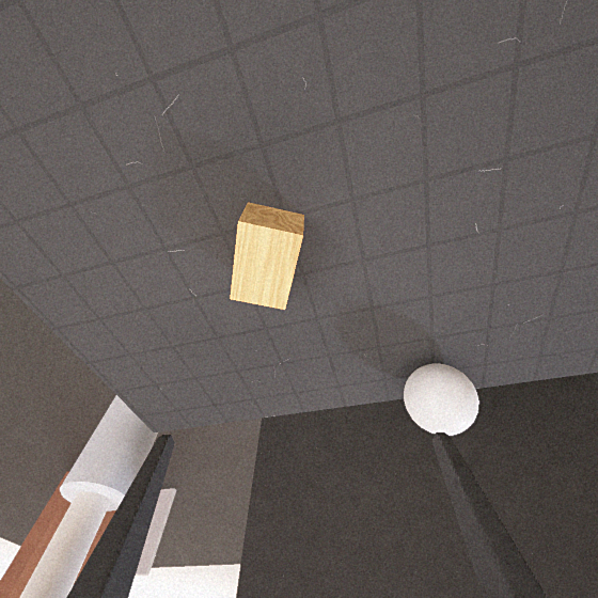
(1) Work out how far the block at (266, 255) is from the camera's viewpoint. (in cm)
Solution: Maybe 18.0 cm.
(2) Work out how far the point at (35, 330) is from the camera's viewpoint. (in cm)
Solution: Maybe 157.0 cm.
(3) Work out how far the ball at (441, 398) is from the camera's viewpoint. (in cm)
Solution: Maybe 23.2 cm.
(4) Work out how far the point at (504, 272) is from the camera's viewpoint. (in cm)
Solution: Maybe 21.7 cm.
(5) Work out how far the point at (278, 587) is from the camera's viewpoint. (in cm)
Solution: Maybe 46.5 cm.
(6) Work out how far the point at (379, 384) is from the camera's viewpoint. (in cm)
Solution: Maybe 29.3 cm.
